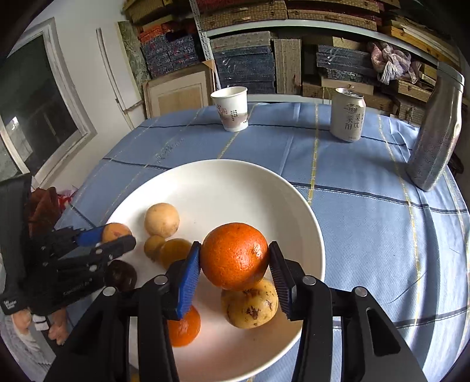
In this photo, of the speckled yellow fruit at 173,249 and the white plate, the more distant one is the white plate.
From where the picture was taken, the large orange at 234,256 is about four inches away.
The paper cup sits twelve inches from the camera.
